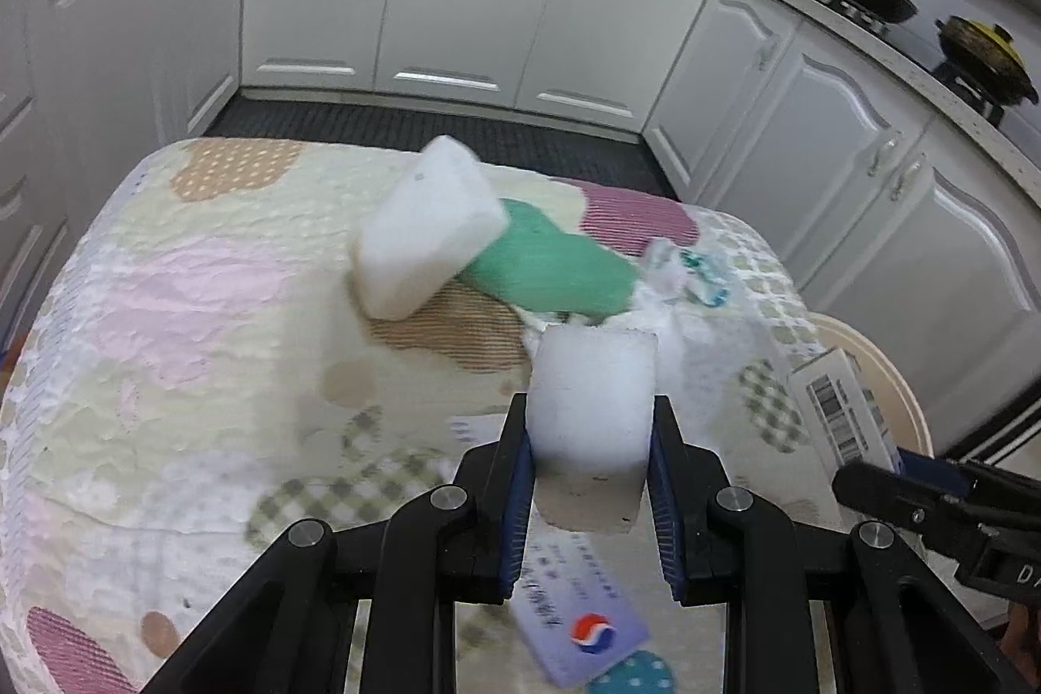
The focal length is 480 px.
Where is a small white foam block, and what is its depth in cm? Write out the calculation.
Position in the image: (593, 403)
Edge pixels: (526, 423), (650, 434)
Apparent size = sqrt((650 - 526)**2 + (434 - 423)**2) = 124 px
Actual size ~ 2.7 cm
Distance = focal length * actual size / apparent size = 480 * 2.7 / 124 = 10.5 cm
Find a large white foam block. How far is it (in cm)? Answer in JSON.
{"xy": [427, 237], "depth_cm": 22.2}
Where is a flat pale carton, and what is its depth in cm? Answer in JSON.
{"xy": [581, 619], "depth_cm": 16.0}
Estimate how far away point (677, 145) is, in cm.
140.6
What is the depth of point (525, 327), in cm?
26.9
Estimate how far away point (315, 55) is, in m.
1.10
